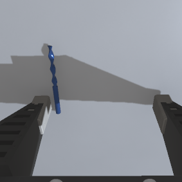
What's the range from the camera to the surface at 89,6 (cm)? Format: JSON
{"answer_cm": 9.4}
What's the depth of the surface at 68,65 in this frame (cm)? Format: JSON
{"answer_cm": 11.5}
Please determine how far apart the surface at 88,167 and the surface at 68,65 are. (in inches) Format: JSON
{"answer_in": 4.0}
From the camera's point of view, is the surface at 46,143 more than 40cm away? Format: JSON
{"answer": false}
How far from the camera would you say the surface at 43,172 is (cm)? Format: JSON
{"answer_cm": 18.1}
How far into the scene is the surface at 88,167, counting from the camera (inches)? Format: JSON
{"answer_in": 6.8}
